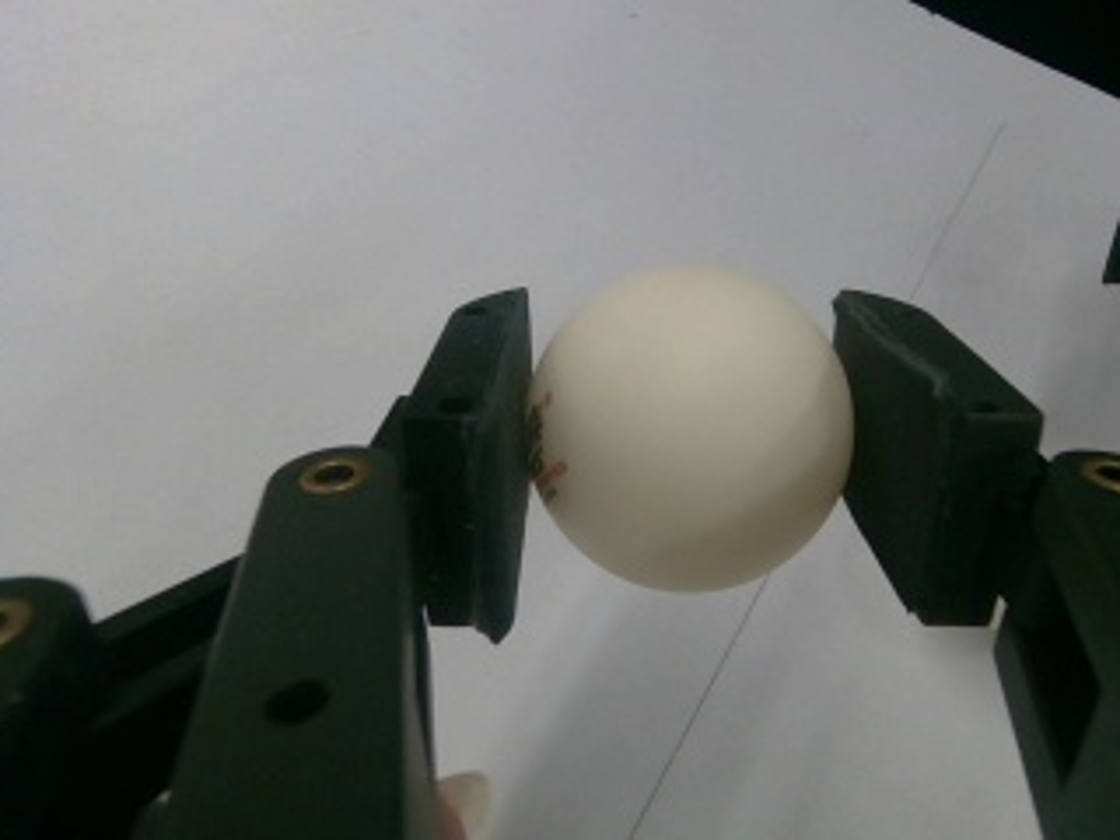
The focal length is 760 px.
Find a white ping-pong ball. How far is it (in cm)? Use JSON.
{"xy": [691, 418], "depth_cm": 8.2}
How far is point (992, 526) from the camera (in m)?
0.080
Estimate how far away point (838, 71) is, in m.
0.316
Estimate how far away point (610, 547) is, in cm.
9.2
